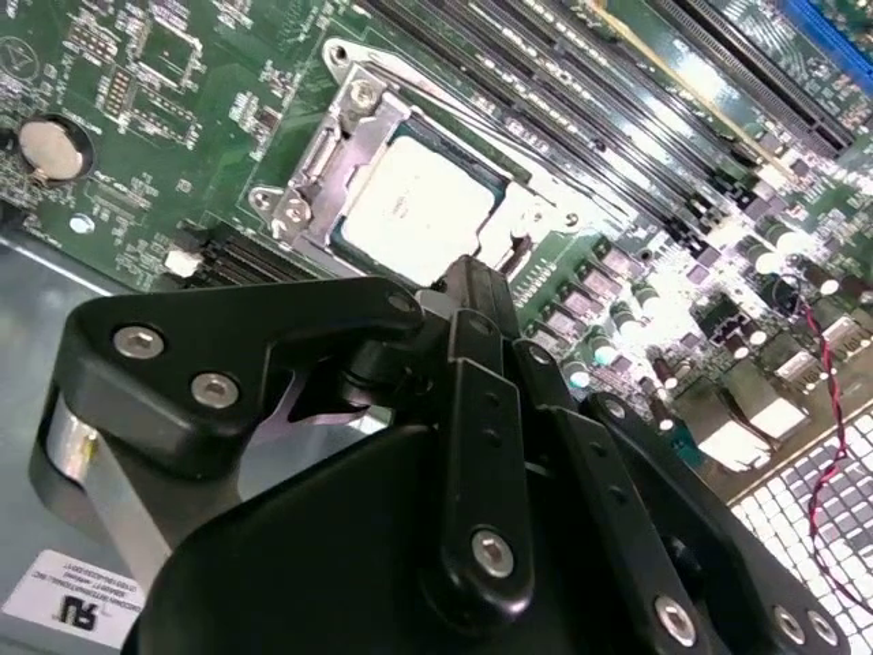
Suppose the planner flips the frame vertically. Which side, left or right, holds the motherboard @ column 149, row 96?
Left.
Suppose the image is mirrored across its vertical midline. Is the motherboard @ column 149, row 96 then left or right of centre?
Right.
